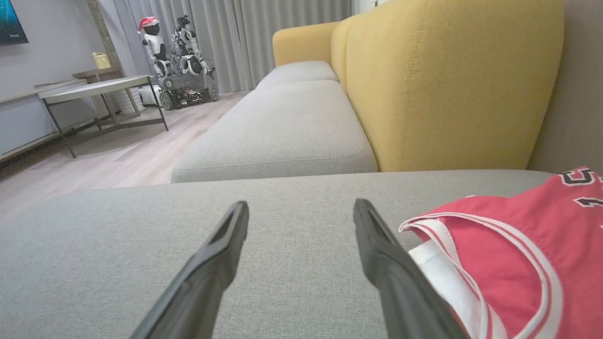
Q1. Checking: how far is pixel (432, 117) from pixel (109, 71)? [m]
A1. 3.18 metres

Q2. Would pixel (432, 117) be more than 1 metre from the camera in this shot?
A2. no

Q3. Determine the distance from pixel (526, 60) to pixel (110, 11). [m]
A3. 4.21 metres

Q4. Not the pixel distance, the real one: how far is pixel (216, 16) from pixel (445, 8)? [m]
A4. 3.63 metres

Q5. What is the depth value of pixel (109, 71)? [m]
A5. 2.65 metres

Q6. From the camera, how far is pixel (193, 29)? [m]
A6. 3.35 metres

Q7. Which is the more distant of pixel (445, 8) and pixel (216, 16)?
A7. pixel (216, 16)

